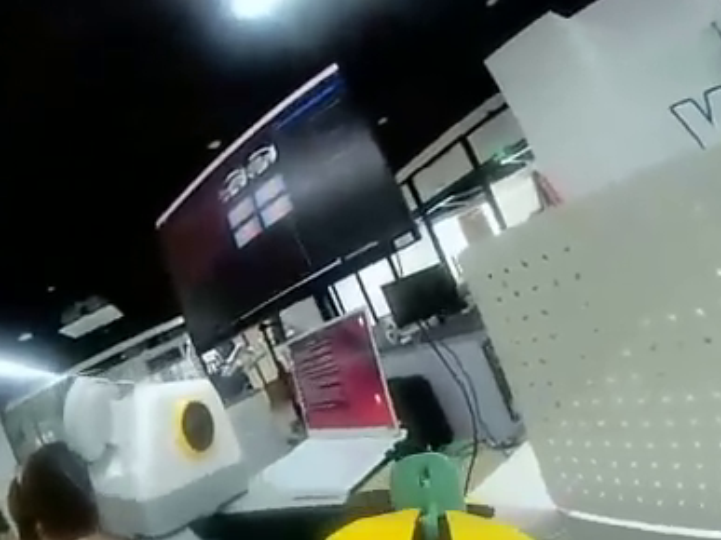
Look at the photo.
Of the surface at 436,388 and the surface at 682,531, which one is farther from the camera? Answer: That's the surface at 436,388.
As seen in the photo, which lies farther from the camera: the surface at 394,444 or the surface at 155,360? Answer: I'd go with the surface at 155,360.
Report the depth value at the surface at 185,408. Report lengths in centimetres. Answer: Estimated at 15.5 cm.
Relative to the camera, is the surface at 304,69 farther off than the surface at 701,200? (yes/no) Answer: yes
